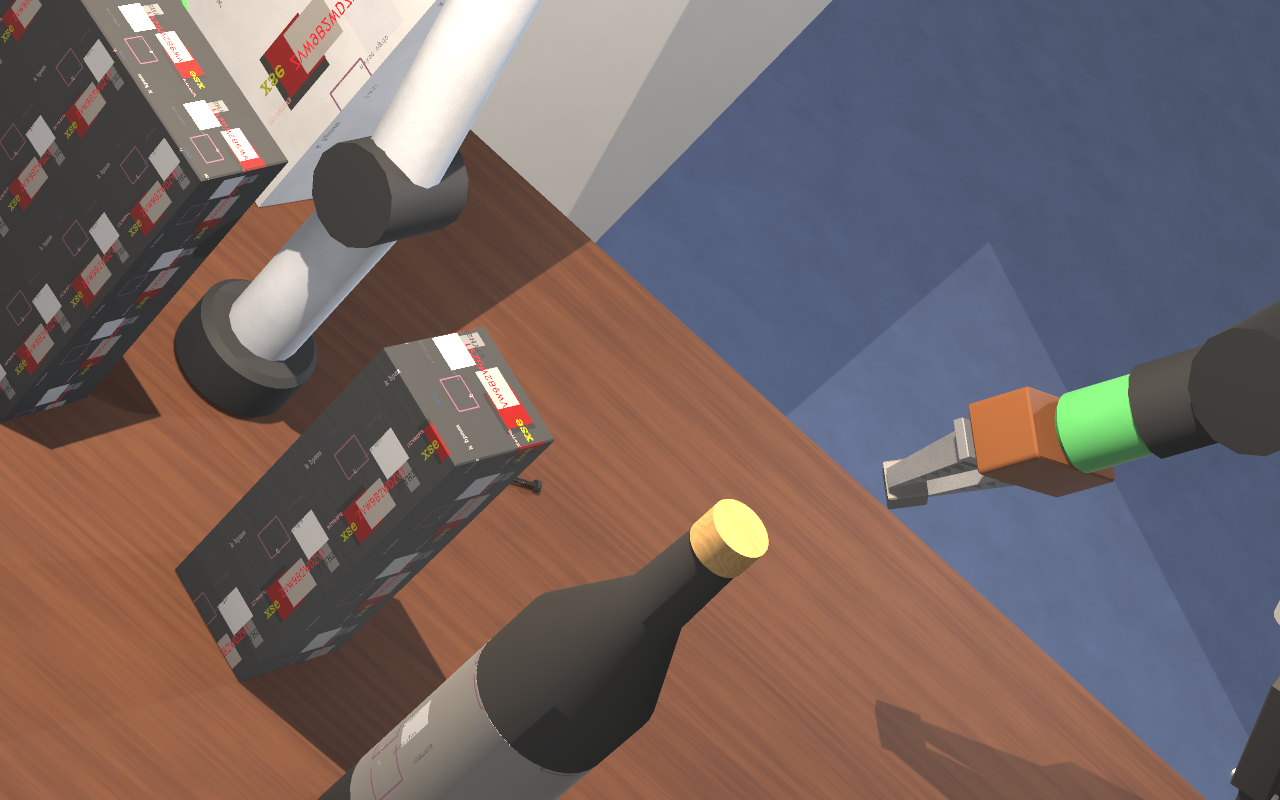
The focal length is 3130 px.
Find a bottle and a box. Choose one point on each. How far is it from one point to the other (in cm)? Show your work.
Bottle: at (558, 680), depth: about 138.9 cm
Box: at (363, 500), depth: about 146.6 cm
Offset across the image: about 12.1 cm
Depth offset = 146.6 - 138.9 = 7.7 cm
Total distance = sqrt(offset across the image^2 + depth offset^2) = sqrt(12.1^2 + 7.7^2) = 14.3 cm
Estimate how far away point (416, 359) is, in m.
1.449
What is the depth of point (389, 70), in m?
1.689
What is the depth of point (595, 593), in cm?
139.4
